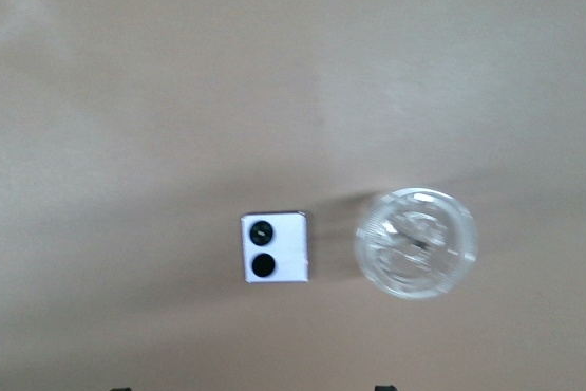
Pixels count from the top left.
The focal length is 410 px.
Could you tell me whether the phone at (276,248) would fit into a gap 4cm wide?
No

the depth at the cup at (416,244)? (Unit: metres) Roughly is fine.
0.35m

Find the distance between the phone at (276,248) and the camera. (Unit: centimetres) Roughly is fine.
49cm

